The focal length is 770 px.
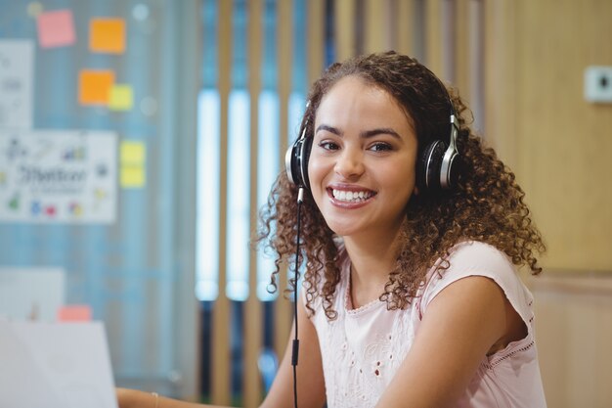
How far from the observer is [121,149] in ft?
9.80

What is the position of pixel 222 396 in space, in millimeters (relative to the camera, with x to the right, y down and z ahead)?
(-330, 761, 3029)

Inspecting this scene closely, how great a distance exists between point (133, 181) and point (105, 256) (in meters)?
0.31

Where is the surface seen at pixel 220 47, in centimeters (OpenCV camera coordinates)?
(-34, -62, 304)

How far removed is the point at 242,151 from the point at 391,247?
181 cm

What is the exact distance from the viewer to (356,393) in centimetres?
133

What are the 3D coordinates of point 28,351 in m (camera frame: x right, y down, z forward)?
(-0.34, 0.18, 0.94)

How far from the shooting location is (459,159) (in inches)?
50.9

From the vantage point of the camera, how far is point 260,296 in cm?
315

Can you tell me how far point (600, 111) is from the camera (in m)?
2.90

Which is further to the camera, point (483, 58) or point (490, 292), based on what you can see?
point (483, 58)

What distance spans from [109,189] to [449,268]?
80.9 inches

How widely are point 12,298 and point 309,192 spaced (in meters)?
1.85

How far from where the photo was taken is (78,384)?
929 millimetres

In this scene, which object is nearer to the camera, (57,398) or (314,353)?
(57,398)

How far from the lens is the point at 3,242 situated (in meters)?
2.94

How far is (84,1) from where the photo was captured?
2.99 m

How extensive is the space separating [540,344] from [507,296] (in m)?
1.66

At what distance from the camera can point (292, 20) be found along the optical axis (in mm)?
3080

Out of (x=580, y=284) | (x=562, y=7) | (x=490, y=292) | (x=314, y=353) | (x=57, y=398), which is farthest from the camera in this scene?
(x=562, y=7)

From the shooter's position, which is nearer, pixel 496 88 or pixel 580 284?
pixel 580 284

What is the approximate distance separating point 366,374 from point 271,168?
72.9 inches

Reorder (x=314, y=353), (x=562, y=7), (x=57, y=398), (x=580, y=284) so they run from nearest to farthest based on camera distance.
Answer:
(x=57, y=398) < (x=314, y=353) < (x=580, y=284) < (x=562, y=7)
